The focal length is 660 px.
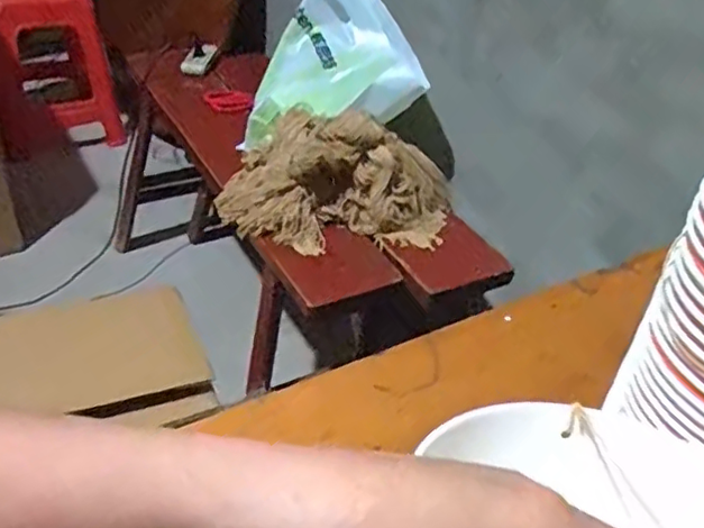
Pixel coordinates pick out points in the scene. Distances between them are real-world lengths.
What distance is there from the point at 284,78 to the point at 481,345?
30.41 inches

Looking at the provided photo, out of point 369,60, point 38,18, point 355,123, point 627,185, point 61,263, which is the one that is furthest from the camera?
point 38,18

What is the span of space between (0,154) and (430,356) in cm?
175.4

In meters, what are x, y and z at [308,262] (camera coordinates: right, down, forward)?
(-0.065, -0.003, 0.990)

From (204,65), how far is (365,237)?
65.2 centimetres

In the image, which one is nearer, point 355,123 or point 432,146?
point 355,123

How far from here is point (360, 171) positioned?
3.303 feet

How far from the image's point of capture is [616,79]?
100.1 cm

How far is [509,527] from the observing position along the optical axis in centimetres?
18.2

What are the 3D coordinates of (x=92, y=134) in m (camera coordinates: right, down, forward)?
(-0.807, -0.404, 2.061)

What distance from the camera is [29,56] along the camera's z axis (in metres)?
2.113

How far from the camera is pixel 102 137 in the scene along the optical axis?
206.6 cm

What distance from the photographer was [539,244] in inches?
45.40

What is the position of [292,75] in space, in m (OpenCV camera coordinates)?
(-0.108, -0.341, 1.202)

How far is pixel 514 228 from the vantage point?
3.818 feet

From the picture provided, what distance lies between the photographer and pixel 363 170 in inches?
39.66

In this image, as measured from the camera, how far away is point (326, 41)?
1214 mm

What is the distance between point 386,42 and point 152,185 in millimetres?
739

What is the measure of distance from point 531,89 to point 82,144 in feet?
5.028

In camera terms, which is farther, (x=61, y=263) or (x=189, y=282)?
(x=189, y=282)

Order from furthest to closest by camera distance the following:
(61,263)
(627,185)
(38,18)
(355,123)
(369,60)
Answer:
1. (38,18)
2. (61,263)
3. (369,60)
4. (627,185)
5. (355,123)

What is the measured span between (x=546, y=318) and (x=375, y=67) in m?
0.759

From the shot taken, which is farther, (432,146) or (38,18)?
(38,18)
